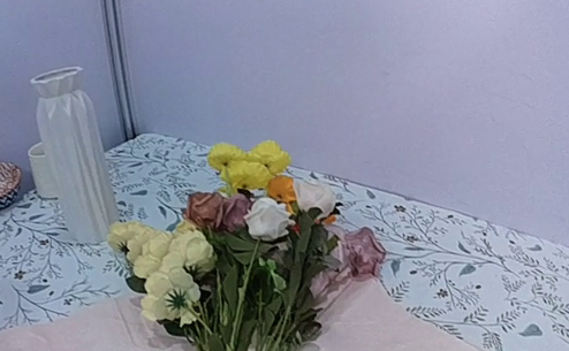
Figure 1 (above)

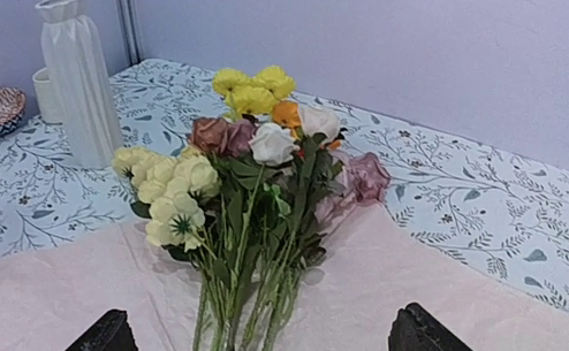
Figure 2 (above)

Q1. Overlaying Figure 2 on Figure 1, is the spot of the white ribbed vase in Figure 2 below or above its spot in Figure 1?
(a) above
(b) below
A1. (a) above

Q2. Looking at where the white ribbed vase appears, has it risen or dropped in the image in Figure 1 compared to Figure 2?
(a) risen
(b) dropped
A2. (b) dropped

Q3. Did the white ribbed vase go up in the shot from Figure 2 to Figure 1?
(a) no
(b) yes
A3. (a) no

